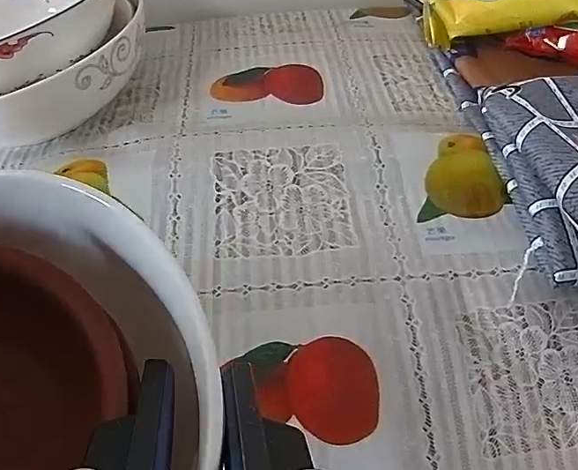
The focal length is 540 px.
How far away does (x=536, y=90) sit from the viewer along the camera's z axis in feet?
1.015

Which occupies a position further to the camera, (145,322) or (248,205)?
(248,205)

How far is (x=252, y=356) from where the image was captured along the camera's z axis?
10.03 inches

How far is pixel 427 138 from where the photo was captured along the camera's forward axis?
1.132ft

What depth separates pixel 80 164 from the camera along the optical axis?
1.087 feet

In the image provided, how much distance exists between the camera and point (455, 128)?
0.356 m

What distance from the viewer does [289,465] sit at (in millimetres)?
86

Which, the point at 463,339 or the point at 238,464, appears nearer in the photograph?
the point at 238,464

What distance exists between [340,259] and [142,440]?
212 millimetres

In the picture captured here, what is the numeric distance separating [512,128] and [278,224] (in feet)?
0.486

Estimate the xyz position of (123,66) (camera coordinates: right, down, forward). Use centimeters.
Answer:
(-10.8, -11.4, 34.1)

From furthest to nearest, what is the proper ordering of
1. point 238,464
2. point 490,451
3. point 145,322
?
point 490,451 → point 145,322 → point 238,464

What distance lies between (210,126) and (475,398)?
24.1 centimetres

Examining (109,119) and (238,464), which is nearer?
(238,464)

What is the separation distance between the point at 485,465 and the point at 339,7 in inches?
16.34

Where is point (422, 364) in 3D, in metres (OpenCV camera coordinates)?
(0.065, 0.061, 0.250)

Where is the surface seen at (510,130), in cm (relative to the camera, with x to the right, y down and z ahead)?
(13.1, -5.9, 29.5)

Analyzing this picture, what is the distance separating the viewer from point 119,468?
81mm

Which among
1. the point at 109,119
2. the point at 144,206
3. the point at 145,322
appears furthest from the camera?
the point at 109,119

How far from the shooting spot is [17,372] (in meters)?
0.111

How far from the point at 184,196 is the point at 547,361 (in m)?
0.224

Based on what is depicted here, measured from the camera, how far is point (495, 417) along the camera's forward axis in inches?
9.12

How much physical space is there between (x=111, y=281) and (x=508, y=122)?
0.841 feet
